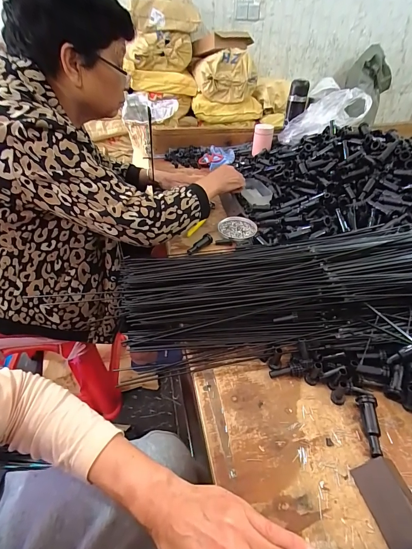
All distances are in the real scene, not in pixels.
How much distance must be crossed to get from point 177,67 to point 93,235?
1.713 m

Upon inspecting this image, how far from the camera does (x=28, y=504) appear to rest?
371 millimetres

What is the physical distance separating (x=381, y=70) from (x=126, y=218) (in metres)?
2.388

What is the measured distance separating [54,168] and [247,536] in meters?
0.570

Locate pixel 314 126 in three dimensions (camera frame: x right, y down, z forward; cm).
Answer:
(35.0, -47.6, 95.7)

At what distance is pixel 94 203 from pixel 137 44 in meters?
1.709

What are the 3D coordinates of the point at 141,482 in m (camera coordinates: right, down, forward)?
(-0.068, 0.219, 0.314)

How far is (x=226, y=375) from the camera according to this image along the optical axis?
1.393ft

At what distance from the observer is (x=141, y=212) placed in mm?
554

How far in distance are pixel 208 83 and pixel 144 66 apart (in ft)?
1.258

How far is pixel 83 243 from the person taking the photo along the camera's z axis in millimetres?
669

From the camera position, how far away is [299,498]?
0.314 metres

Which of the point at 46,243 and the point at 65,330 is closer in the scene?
the point at 46,243

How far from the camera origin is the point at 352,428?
0.371 meters

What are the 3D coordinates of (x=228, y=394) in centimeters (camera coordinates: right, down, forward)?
(3.0, 16.3, 40.3)

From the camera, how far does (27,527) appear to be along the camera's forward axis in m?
0.354

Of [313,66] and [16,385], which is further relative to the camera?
[313,66]

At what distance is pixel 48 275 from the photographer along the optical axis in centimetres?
68.7

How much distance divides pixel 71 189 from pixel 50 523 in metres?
0.483

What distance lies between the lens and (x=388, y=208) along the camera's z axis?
0.652 meters

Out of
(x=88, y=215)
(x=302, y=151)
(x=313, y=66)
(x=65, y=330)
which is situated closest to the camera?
(x=88, y=215)

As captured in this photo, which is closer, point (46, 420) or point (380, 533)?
point (380, 533)

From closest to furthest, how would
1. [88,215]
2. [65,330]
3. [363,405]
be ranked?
[363,405]
[88,215]
[65,330]
